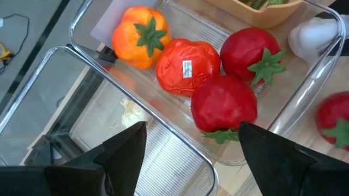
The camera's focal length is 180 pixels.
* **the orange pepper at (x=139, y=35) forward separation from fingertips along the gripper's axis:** 13.1 cm
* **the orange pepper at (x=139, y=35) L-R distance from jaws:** 5.5 cm to the left
